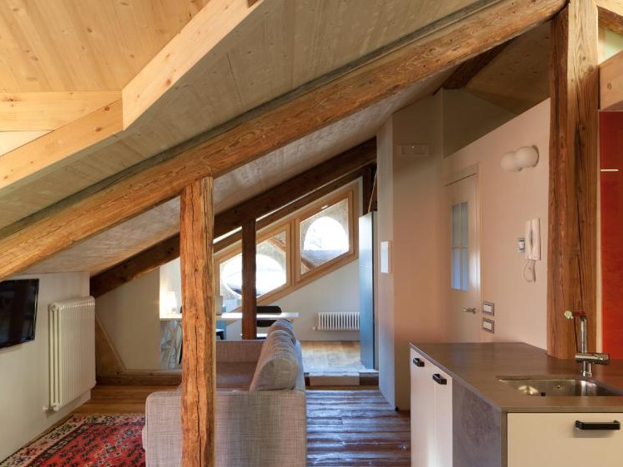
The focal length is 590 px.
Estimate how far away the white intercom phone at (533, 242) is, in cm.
325.2
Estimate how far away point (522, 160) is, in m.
3.312
